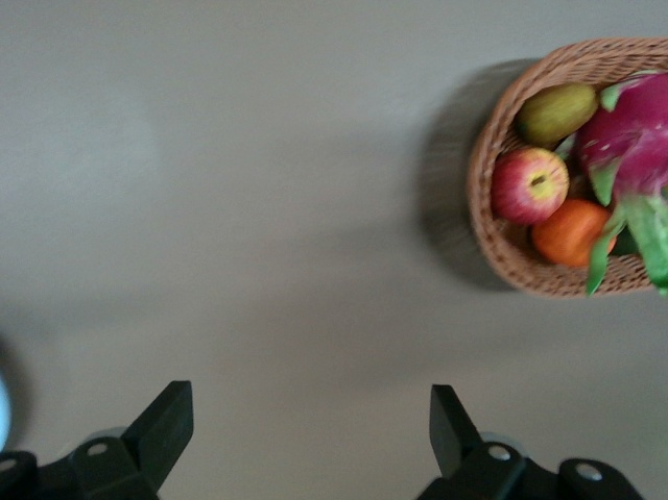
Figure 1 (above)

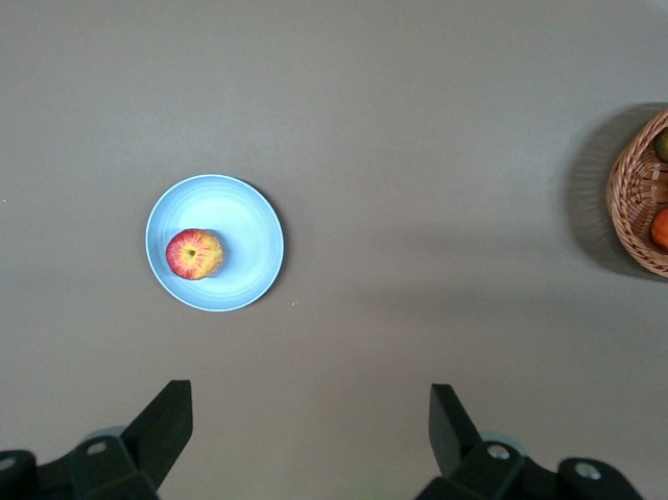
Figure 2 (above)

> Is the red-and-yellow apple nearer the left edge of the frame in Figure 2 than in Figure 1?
Yes.
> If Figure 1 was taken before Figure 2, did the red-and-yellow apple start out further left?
No.
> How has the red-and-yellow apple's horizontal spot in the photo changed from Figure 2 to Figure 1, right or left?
Right.
